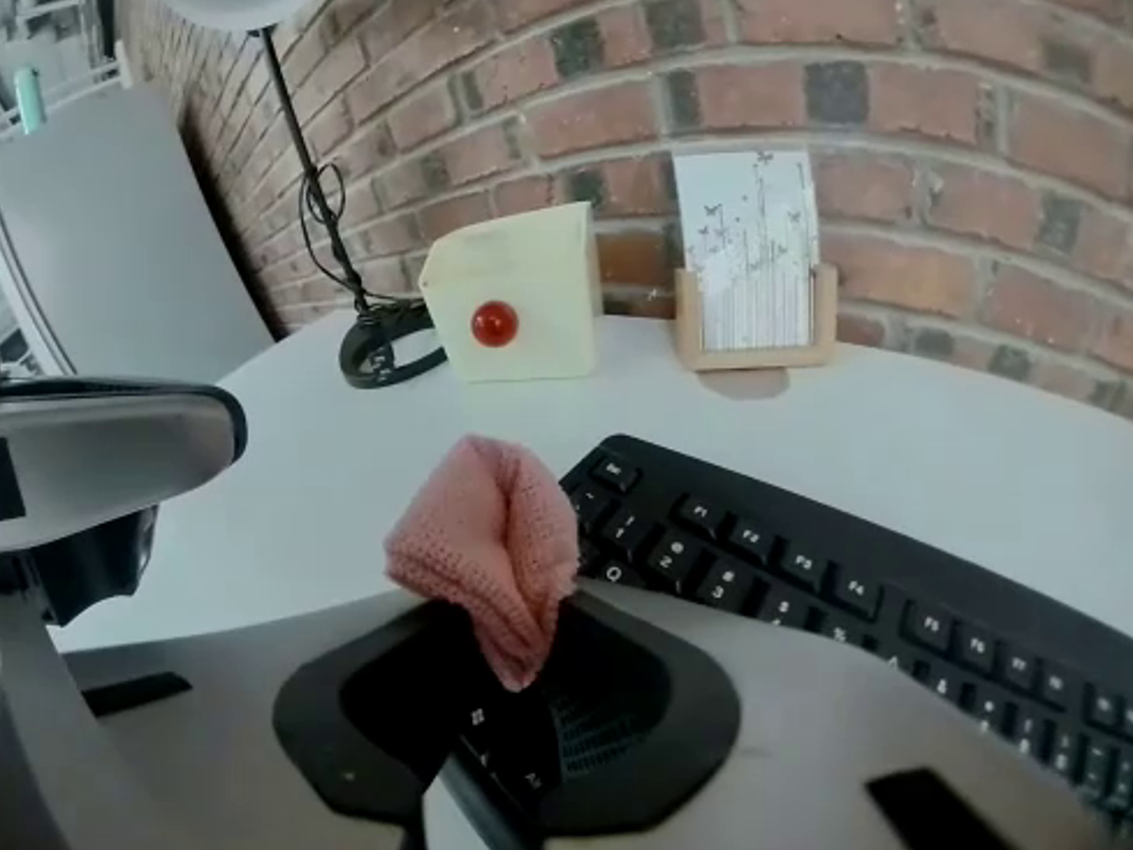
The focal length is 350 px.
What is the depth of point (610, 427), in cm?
19.6
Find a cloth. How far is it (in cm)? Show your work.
Pixel: (485, 538)
Endpoints: (426, 482), (560, 610)
Size in the image = √((560 − 426)² + (610 − 482)²) = 185 px
Real size ≈ 5.1 cm
Depth = focal length × real size / size in the image = 350 × 5.1 / 185 = 9.6 cm
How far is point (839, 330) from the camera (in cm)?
21.0
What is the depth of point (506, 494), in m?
0.102
